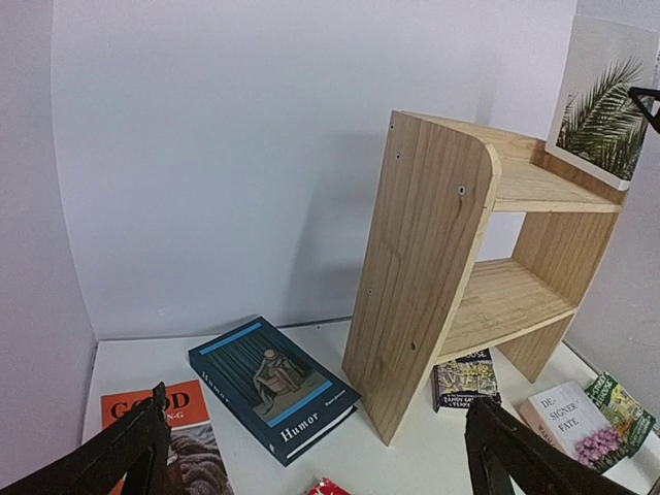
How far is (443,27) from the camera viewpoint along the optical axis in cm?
58.1

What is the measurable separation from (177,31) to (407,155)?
1.284ft

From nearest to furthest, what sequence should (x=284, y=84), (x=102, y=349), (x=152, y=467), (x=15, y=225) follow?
(x=152, y=467) → (x=15, y=225) → (x=284, y=84) → (x=102, y=349)

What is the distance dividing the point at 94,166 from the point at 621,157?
858mm

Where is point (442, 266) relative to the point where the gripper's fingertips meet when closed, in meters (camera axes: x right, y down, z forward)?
(0.138, -0.025, 0.284)

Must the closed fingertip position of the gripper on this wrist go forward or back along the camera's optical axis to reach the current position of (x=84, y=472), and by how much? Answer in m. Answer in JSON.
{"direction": "back", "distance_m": 0.042}

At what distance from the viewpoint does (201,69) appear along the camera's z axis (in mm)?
484

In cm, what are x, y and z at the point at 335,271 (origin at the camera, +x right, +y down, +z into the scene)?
(3.3, 6.5, 76.0)

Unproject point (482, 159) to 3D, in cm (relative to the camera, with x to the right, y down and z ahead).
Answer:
(15.6, -7.9, 30.8)

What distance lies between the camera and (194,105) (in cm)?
50.7

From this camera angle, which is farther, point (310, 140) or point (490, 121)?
point (490, 121)

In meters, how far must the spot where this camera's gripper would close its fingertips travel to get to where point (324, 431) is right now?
0.473

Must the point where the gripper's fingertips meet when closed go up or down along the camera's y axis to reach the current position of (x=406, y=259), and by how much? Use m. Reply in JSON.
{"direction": "up", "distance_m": 0.030}

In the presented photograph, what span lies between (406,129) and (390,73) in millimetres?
247

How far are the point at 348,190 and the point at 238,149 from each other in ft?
0.749

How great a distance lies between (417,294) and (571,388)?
1.637 ft

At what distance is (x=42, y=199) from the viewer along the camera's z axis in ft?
1.338

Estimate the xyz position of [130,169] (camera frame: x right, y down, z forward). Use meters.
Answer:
(-0.312, -0.119, 0.512)

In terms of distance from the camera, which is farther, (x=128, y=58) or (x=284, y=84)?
(x=284, y=84)

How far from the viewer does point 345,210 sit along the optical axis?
70.0 centimetres

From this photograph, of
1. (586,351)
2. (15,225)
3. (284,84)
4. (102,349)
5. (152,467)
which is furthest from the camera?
(586,351)

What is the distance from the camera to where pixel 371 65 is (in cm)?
57.6

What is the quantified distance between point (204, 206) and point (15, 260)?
1.092 feet

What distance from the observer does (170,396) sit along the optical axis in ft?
1.613

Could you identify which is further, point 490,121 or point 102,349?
point 490,121

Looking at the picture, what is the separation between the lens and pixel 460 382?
0.615m

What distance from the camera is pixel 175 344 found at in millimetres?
650
